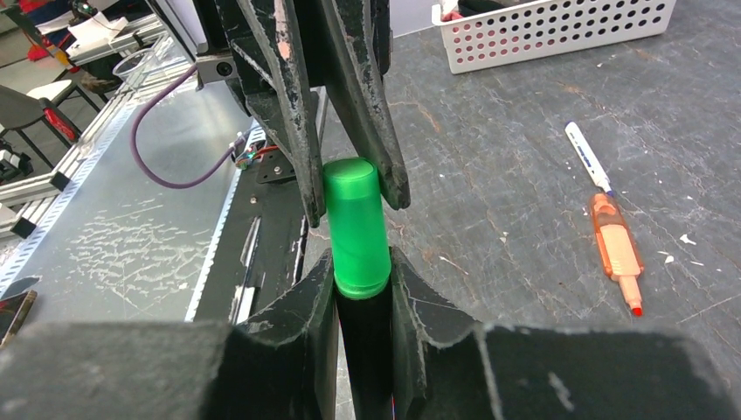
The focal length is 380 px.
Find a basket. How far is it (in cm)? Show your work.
Position in the image: (543, 28)
Edge pixels: (443, 39), (665, 29)
Size in pixels = √((665 - 443)² + (39 - 29)²) = 222 px
Physical size ≈ 27.3 cm
Depth = focal length × physical size / size in pixels = 380 × 27.3 / 222 = 46.7 cm
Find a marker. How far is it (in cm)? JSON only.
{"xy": [595, 170], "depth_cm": 36.7}
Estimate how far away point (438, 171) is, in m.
0.44
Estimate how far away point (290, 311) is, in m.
0.09
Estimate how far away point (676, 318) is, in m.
0.28
